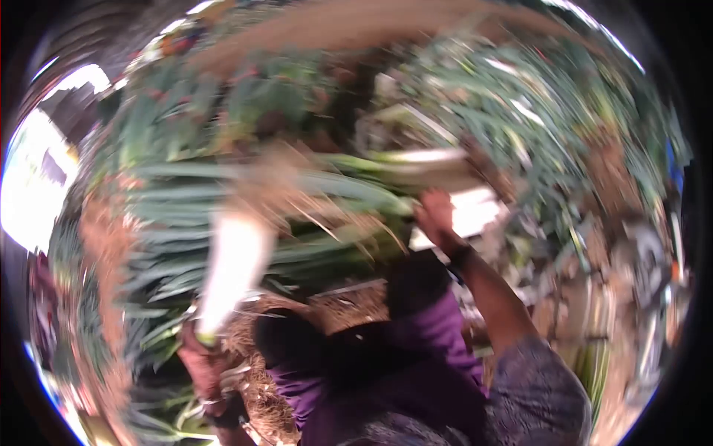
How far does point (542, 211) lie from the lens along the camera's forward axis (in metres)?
0.750

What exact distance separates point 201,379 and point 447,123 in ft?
3.603

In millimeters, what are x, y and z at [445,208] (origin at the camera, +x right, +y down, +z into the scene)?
(203, -19, 465)

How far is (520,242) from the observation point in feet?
2.379

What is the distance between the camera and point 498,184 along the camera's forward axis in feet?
1.587

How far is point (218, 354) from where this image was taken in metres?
0.274

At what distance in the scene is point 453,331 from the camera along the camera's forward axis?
349 mm

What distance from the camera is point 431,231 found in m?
0.456

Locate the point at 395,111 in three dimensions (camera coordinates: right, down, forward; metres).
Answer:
(0.190, -0.461, 0.912)

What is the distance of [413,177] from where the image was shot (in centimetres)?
57.1

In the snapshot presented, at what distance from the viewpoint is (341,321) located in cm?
72.5

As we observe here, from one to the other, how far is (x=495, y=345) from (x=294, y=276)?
428 millimetres

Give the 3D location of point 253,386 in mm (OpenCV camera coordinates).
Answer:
(-325, 559, 548)

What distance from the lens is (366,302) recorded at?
2.505ft
